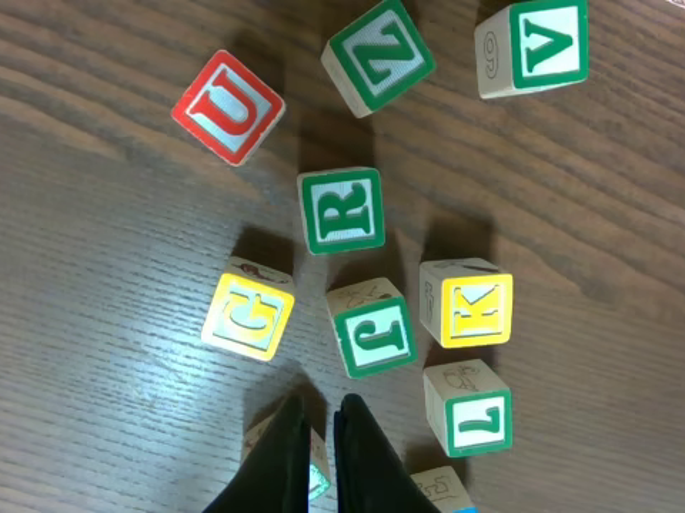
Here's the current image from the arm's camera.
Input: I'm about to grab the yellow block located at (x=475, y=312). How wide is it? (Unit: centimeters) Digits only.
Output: 3.0
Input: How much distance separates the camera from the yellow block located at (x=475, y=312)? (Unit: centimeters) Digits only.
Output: 18.9
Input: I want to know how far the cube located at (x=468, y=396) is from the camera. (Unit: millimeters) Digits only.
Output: 198
